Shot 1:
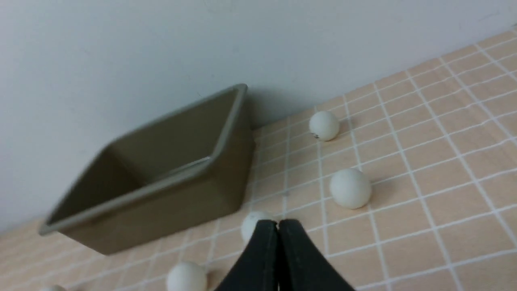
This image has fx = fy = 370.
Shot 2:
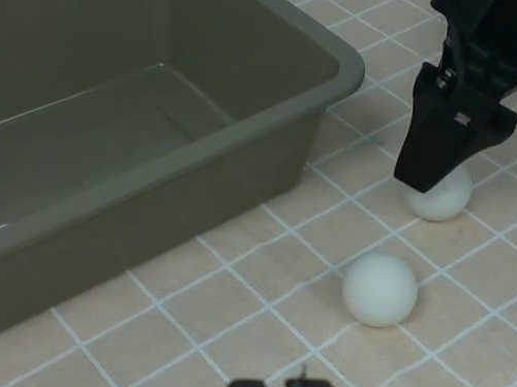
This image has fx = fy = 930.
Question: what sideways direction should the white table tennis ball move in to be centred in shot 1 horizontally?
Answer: left

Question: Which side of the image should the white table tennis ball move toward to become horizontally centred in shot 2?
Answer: left

